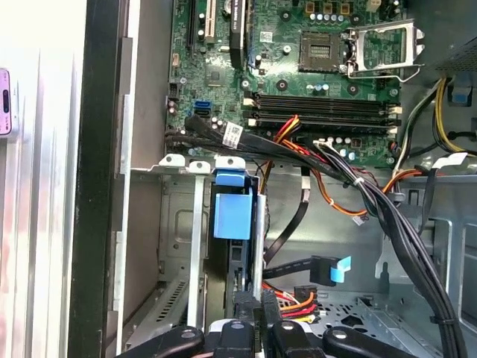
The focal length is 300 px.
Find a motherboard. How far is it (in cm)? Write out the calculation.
Pixel: (256, 63)
Opposite edges: (170, 70), (399, 84)
Span in pixels = √((399 − 170)² + (84 − 70)²) = 229 px
Actual span ≈ 24.3 cm
Depth = focal length × actual span ÷ span in pixels = 300 × 24.3 ÷ 229 = 31.8 cm
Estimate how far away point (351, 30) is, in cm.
30.7
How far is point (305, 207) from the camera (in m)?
0.27
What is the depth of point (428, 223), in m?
0.31
